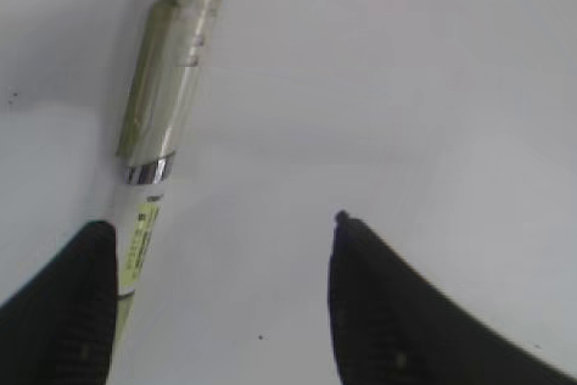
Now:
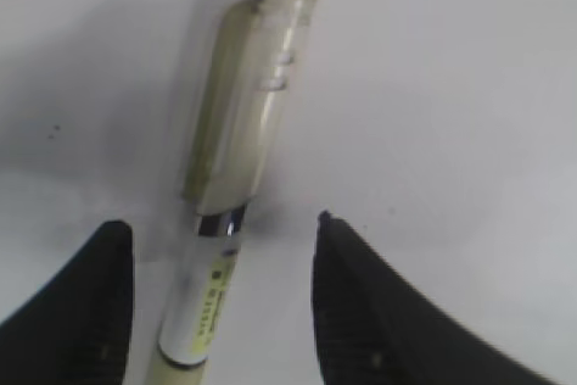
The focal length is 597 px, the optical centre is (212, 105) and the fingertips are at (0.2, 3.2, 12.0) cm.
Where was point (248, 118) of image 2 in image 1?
[169, 88]
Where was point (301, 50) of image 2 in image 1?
[209, 35]
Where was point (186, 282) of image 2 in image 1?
[116, 223]
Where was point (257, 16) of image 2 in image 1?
[176, 8]
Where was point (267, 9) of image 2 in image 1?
[183, 3]
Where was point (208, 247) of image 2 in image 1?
[136, 194]
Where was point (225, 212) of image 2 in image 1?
[151, 163]
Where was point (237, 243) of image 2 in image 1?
[161, 189]
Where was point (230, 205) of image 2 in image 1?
[155, 157]
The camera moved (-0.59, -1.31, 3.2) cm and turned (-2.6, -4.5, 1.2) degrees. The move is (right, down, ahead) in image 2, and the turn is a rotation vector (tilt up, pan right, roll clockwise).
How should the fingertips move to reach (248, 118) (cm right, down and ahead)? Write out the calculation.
Match in image 1: (169, 88)
Lens distortion: small
Corrected for the turn = (169, 88) rotated by (2.6, 4.5, -1.2) degrees = (215, 61)
Parallax in y = 61 - 118 = -57 px
Pixels from centre = 61 - 105 = -44 px
Depth = (focal length · move down - pixels from centre · move ahead) / parallax = (597 · (-1.31) - (-44) · 3.2) / (-57) = (-782.07 - (-140.8)) / (-57) = -641.27 / (-57) = 11.3 cm
Right of the camera = (x - centre x) · depth / focal length = (248 - 212) · 11.3 / 597 = 0.7 cm
Down from the camera = (y - centre y) · depth / focal length = (118 - 105) · 11.3 / 597 = 0.2 cm
Offset = (right, down, depth) - fingertips = (0.7, 0.2, 11.3) - (0.2, 3.2, 12.0) = (0.5, -3.0, -0.7) cm
Would the fingertips close on that exact spot? no
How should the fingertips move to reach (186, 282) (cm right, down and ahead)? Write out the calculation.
Match in image 1: (116, 223)
Lens distortion: small
Corrected for the turn = (116, 223) rotated by (2.6, 4.5, -1.2) degrees = (166, 196)
Parallax in y = 196 - 282 = -86 px
Pixels from centre = 196 - 105 = 91 px
Depth = (focal length · move down - pixels from centre · move ahead) / parallax = (597 · (-1.31) - 91 · 3.2) / (-86) = (-782.07 - 291.2) / (-86) = -1073.27 / (-86) = 12.5 cm
Right of the camera = (x - centre x) · depth / focal length = (186 - 212) · 12.5 / 597 = -0.5 cm
Down from the camera = (y - centre y) · depth / focal length = (282 - 105) · 12.5 / 597 = 3.7 cm
Offset = (right, down, depth) - fingertips = (-0.5, 3.7, 12.5) - (0.2, 3.2, 12.0) = (-0.7, 0.5, 0.5) cm
Would the fingertips close on that exact spot? yes
